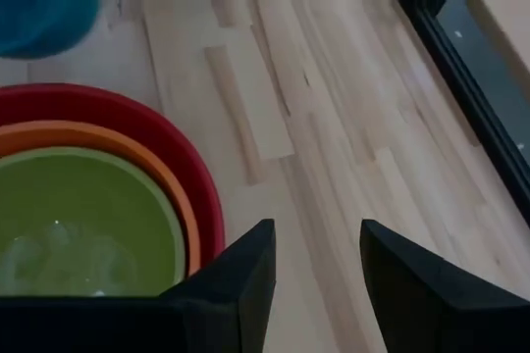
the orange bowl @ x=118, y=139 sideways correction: 14 cm to the left
